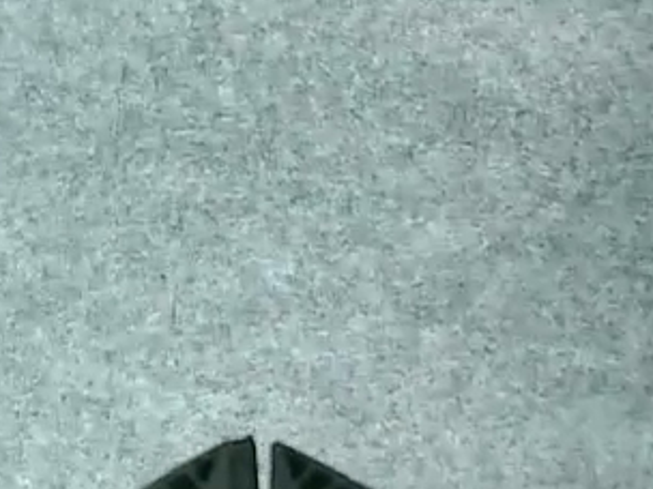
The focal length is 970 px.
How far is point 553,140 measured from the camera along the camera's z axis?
0.273 m

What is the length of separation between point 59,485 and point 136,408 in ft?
0.123

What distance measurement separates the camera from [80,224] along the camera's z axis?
0.310 m

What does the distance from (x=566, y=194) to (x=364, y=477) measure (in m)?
0.100

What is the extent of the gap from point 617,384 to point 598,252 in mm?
37

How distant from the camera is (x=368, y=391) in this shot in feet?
0.927

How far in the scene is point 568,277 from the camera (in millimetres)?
269

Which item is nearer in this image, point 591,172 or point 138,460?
point 591,172

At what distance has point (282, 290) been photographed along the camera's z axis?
29.1 cm

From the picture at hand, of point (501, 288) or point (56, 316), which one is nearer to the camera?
point (501, 288)

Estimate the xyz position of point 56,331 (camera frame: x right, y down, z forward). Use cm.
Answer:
(-8.7, 2.8, 31.0)

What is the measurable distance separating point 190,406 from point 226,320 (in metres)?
0.029

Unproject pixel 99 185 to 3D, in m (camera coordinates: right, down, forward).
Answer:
(-0.072, -0.019, 0.308)

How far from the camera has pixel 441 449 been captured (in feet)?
0.905

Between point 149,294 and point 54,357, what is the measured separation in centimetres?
3.9

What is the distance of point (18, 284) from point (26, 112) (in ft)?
0.183

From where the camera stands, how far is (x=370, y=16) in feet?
0.942

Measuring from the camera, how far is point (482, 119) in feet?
0.913

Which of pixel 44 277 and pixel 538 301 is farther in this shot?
pixel 44 277

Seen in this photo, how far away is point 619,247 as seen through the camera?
0.266m

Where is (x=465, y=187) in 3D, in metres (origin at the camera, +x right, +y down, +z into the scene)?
(0.040, -0.016, 0.278)
